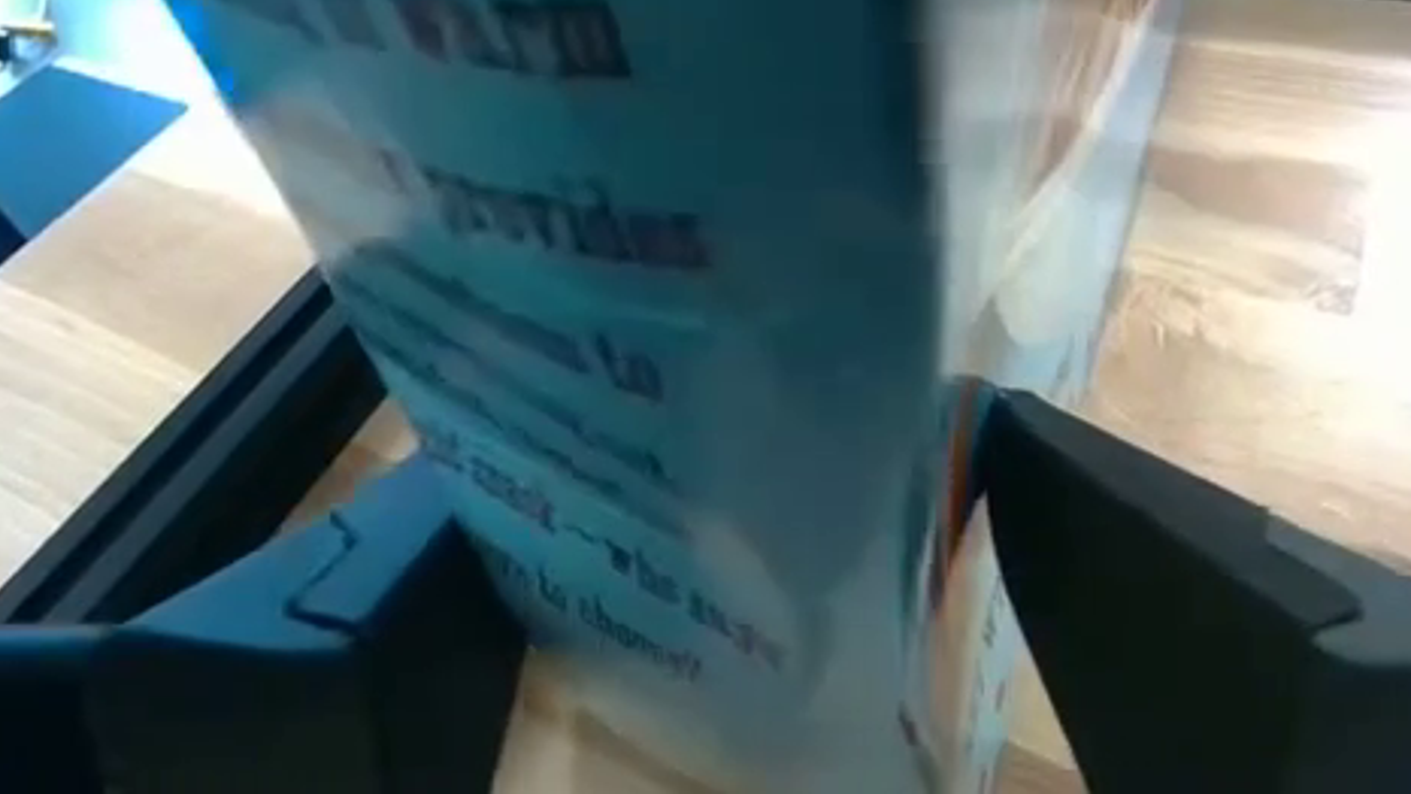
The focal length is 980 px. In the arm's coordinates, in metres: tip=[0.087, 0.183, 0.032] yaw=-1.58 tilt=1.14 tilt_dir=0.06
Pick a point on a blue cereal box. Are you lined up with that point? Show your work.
Blue cereal box: at (613, 159)
Where the gripper would land, going straight down: (805, 637)
Offset right in the picture: about -0.004 m
Offset up in the picture: about -0.027 m, after correcting for the viewing angle (in raw pixels, the point is above the landing spot)
Picture right, in the arm's axes = (cos(yaw), sin(yaw)) = (cos(-1.58), sin(-1.58)) = (-0.009, -1.000)
Picture up, in the arm's axes = (-sin(yaw), cos(yaw)) = (1.000, -0.009)
Move = offset right * picture right + offset up * picture up = -0.004 * (-0.009, -1.000) + (-0.027) * (1.000, -0.009) = (-0.027, 0.004) m
Goal = tip + move = (0.087, 0.183) + (-0.027, 0.004) = (0.060, 0.187) m
Length of the move = sqrt((-0.027)^2 + 0.004^2) = 0.027 m
Lined up (within 0.02 m)? 0.027 >= 0.02, so no
